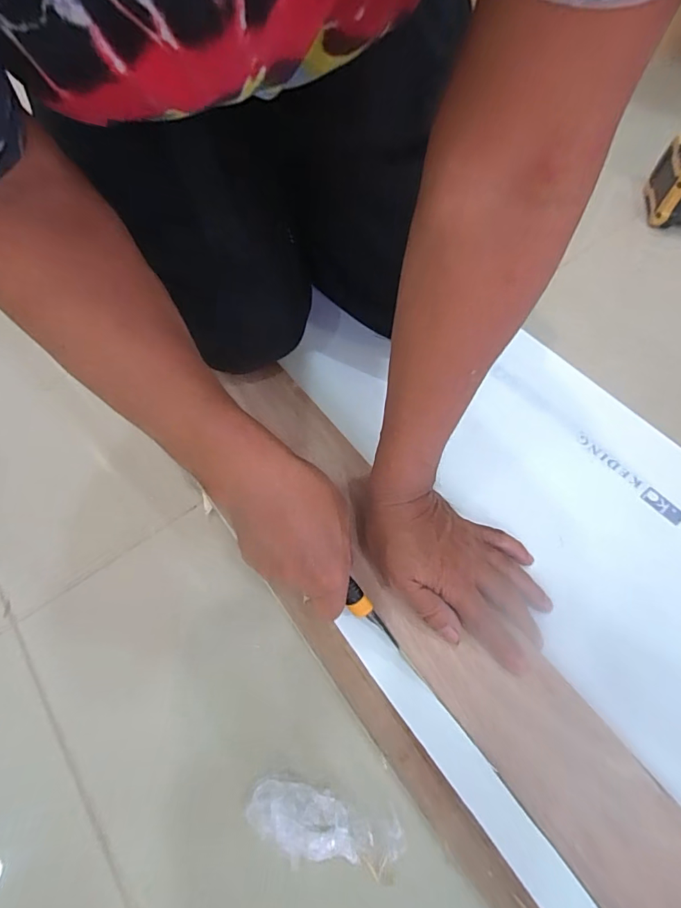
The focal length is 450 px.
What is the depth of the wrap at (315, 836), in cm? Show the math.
Edges: (245, 804), (400, 855)
Physical size: about 11.1 cm
Size in pixels = sqrt((400 - 245)^2 + (855 - 804)^2) = 163 px
Distance = focal length * physical size / size in pixels = 450 * 11.1 / 163 = 30.6 cm
